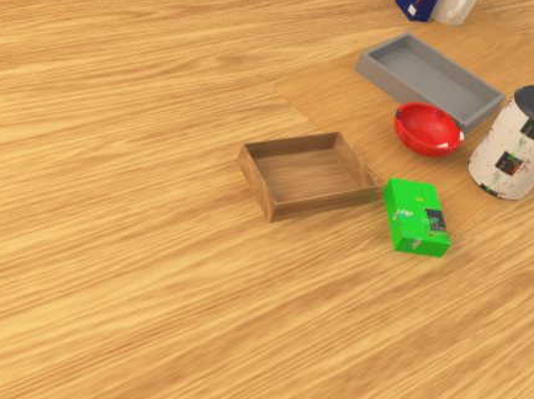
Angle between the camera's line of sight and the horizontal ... 46 deg
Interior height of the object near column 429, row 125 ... 2.5 cm
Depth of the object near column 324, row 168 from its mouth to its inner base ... 2.5 cm
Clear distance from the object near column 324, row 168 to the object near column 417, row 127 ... 7.3 cm
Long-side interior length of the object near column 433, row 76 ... 15.1 cm
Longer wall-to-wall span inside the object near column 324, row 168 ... 11.4 cm
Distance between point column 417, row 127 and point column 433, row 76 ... 12.8 cm
